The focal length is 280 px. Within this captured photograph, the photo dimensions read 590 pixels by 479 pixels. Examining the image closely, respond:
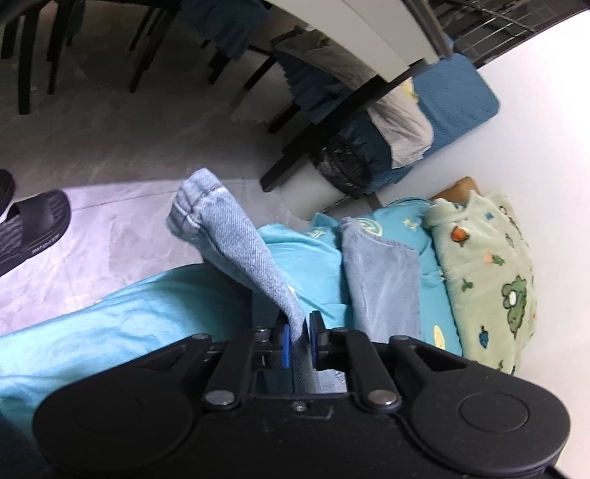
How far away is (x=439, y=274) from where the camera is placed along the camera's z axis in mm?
637

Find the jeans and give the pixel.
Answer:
[236,235]

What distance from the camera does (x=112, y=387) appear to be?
0.053 meters

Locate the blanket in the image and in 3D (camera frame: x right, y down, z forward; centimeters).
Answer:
(490, 265), at (53.5, 3.7, 64.4)

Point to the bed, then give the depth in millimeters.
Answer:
(129, 317), 200 millimeters

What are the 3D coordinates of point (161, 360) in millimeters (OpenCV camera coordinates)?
(-45, 35, 76)

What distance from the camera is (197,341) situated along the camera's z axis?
8.9 centimetres

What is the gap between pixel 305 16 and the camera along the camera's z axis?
1.001ft

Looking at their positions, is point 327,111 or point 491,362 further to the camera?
point 327,111

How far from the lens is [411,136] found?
0.765 metres

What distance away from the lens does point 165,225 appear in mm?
625

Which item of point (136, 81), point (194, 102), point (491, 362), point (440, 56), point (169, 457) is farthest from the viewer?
point (194, 102)

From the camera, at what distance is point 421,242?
64.7cm

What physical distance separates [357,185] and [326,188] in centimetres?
9.8

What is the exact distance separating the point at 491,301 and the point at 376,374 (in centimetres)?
75.5

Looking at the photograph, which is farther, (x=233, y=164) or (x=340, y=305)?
(x=233, y=164)

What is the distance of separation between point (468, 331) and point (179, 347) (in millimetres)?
723

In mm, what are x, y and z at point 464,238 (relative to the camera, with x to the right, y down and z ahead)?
(440, -38, 651)

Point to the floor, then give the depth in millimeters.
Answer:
[111, 147], 578 millimeters

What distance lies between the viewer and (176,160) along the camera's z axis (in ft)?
2.351

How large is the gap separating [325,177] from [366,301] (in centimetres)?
54.4
